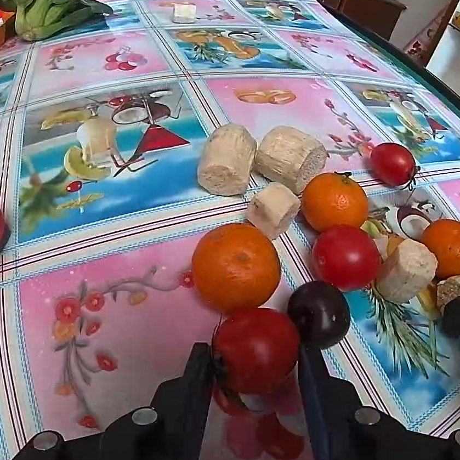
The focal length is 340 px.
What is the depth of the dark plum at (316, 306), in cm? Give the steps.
Physical span ≈ 2.7 cm
Edges: (305, 283), (335, 344)
Span in pixels = √((335 - 305)² + (344 - 283)²) = 68 px
Depth = focal length × physical span / span in pixels = 340 × 2.7 / 68 = 13.5 cm
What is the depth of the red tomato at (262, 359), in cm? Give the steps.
Physical span ≈ 3.0 cm
Edges: (243, 310), (275, 390)
Span in pixels = √((275 - 243)² + (390 - 310)²) = 86 px
Depth = focal length × physical span / span in pixels = 340 × 3.0 / 86 = 11.9 cm
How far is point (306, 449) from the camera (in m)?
0.117
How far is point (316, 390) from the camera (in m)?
0.091
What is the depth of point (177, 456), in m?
0.067
